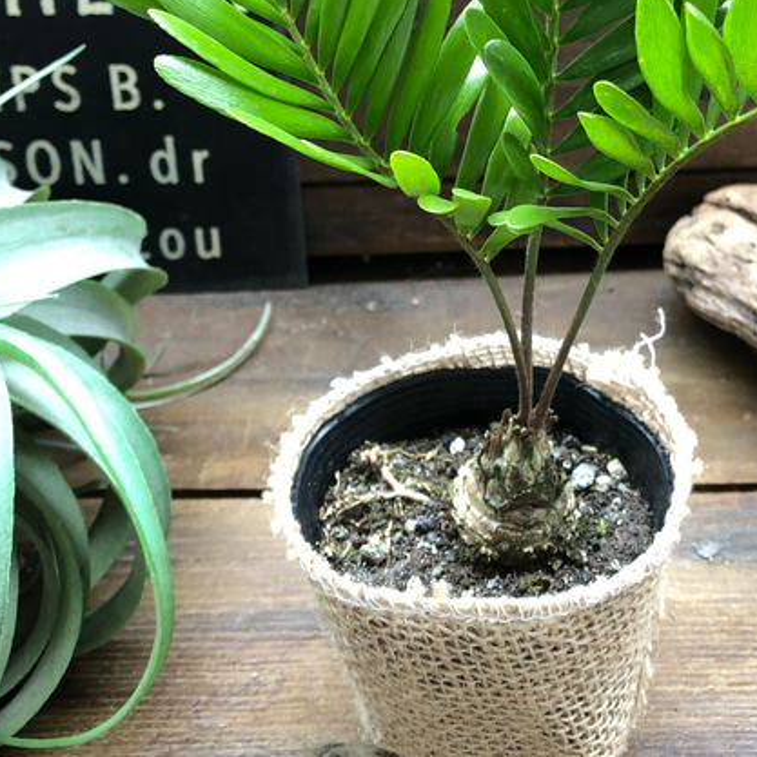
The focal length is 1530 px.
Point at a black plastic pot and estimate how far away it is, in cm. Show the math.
Location: (474, 411)
Opposite edges: (307, 443), (648, 429)
Span in the image = √((648 − 307)² + (443 − 429)²) = 341 px
Real span ≈ 9.1 cm
Depth = focal length × real span / span in the image = 1530 × 9.1 / 341 = 40.8 cm
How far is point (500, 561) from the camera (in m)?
0.368
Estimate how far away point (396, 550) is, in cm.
37.9
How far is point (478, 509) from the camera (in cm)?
36.4
